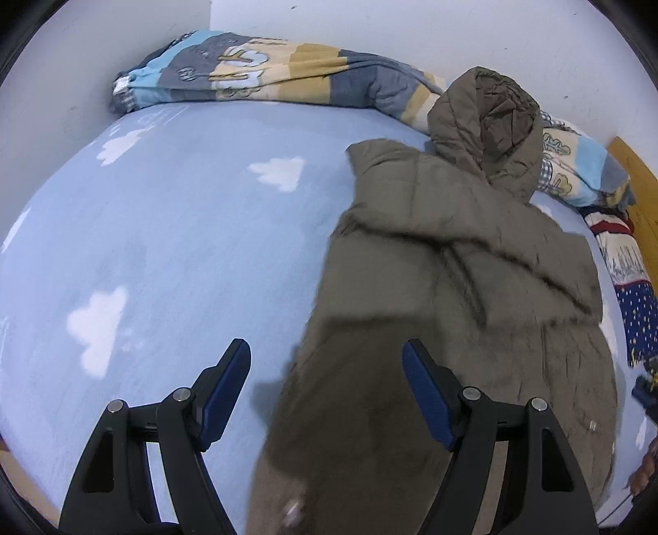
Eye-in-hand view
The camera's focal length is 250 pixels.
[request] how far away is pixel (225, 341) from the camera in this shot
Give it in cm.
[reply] Roughly 18.8cm from the viewpoint.
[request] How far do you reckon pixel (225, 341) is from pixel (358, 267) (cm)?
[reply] My estimate is 12.5cm.
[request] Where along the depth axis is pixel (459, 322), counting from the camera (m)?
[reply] That's 0.194m.
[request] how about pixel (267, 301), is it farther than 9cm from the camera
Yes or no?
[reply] Yes.
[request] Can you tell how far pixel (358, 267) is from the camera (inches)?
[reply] Pixel (358, 267) sits about 8.2in away.
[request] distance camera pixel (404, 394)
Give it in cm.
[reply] 15.4cm, roughly.
